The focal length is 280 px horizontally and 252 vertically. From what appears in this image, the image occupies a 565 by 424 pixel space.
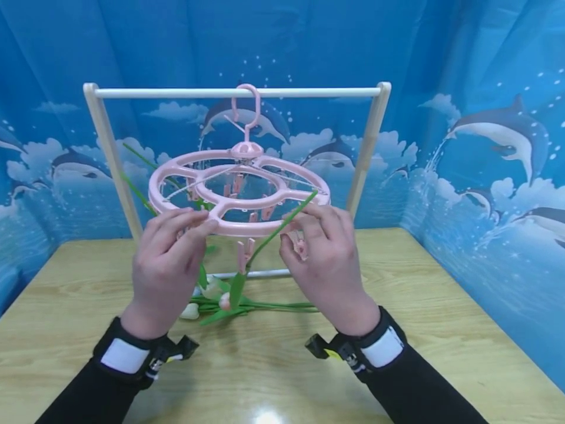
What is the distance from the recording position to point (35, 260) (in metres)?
0.64

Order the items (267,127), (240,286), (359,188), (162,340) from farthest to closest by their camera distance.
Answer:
(267,127), (359,188), (240,286), (162,340)

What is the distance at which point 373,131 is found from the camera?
469 mm

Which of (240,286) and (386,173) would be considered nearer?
(240,286)

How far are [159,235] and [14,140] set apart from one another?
50.5cm

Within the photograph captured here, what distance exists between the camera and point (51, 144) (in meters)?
0.54

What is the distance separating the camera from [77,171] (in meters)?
0.58

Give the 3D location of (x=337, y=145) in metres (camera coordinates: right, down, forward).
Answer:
(0.123, -0.167, 0.650)

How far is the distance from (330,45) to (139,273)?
1.724 ft

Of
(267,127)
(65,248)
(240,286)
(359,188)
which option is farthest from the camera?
(65,248)

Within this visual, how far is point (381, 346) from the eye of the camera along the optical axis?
0.34 m

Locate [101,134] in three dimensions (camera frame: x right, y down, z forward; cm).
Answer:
(-27.1, -12.9, 39.3)

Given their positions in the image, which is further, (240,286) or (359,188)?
(359,188)

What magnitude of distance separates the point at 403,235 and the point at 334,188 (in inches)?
11.61

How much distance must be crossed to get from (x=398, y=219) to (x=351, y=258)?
606 mm

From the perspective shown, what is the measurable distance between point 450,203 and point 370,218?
0.21m

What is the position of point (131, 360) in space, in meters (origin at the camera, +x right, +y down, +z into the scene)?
(-0.174, 0.189, 0.304)

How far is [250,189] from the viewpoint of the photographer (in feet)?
2.26

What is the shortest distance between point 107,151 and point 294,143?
0.38 m

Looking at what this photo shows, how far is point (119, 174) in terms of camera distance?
1.425 ft

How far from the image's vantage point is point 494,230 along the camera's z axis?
0.60 m

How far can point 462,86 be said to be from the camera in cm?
56.9

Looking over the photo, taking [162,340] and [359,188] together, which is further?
[359,188]
